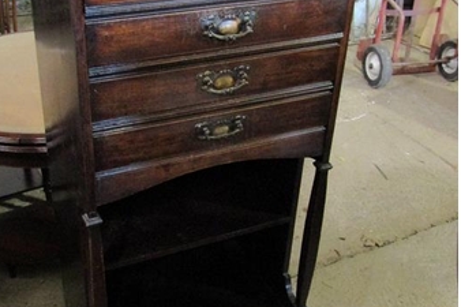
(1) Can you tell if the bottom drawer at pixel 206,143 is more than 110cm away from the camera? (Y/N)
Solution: Y
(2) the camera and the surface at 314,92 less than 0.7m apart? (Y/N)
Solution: N
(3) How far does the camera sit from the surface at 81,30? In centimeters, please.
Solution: about 150.6cm
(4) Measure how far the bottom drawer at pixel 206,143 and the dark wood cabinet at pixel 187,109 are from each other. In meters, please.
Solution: about 0.091m
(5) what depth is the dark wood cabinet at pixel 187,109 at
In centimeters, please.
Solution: about 166.3cm
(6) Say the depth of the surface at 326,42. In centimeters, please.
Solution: about 172.4cm
